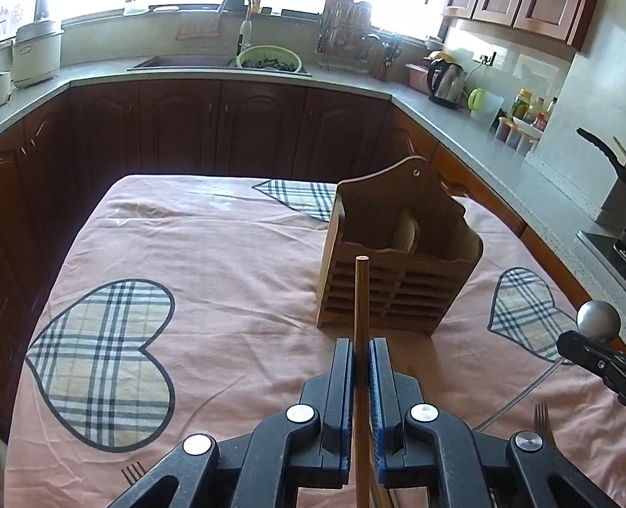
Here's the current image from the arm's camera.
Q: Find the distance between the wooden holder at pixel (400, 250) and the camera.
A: 13.6 in.
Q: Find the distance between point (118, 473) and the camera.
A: 8.9 in.
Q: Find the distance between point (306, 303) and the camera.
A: 17.2 in.
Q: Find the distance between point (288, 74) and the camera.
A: 55.8 in.
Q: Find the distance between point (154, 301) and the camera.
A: 15.7 in.
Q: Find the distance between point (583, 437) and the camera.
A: 11.1 in.
